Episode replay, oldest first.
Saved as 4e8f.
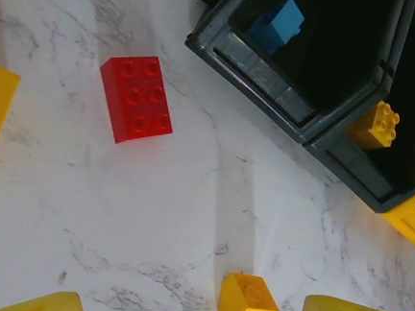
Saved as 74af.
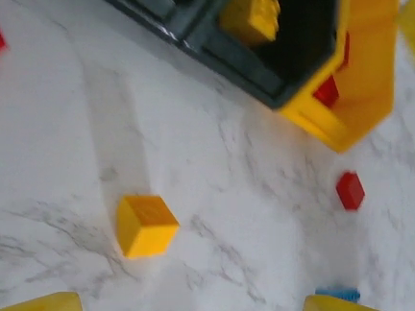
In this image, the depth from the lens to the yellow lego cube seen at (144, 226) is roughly 23.9 cm.
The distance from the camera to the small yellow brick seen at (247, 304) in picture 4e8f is 25.5 cm.
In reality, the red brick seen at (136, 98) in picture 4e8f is 3.5 cm wide.
